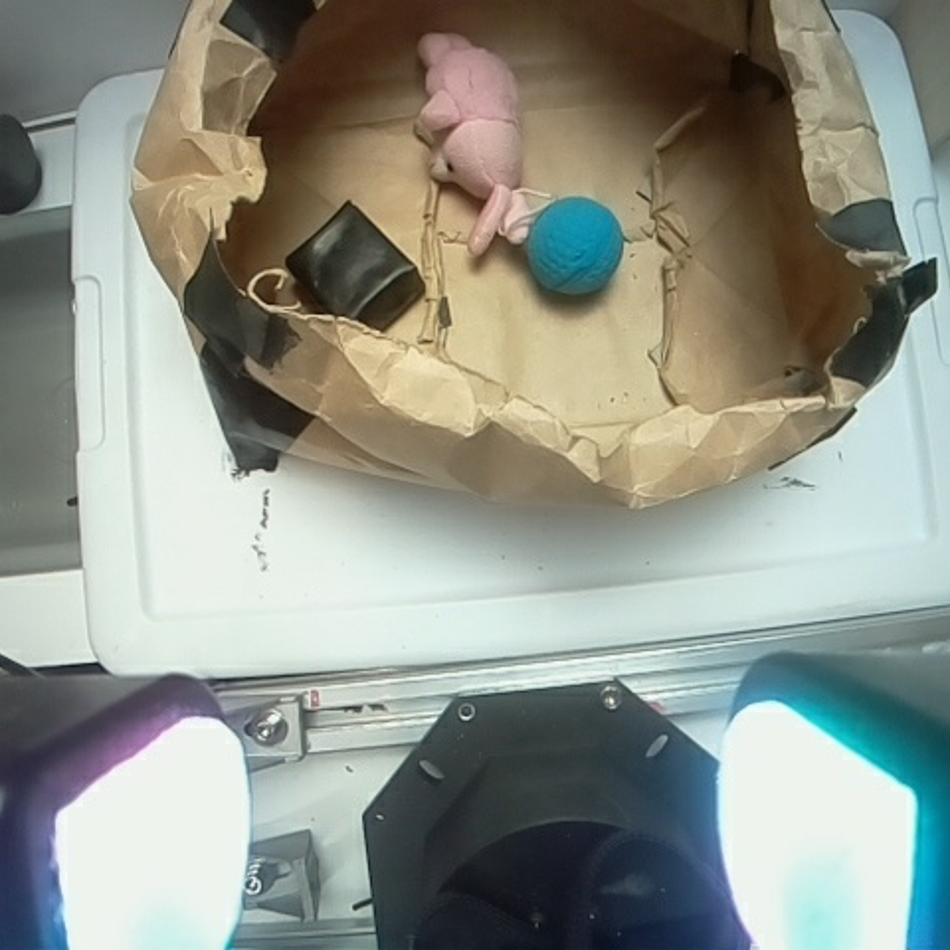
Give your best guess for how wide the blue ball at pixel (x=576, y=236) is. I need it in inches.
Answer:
About 1.6 in
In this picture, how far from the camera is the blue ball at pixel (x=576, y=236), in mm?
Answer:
About 271 mm
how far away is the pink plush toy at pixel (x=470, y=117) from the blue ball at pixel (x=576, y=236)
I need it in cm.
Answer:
About 6.9 cm
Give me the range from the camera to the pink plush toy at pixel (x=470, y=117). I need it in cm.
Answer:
About 27.3 cm
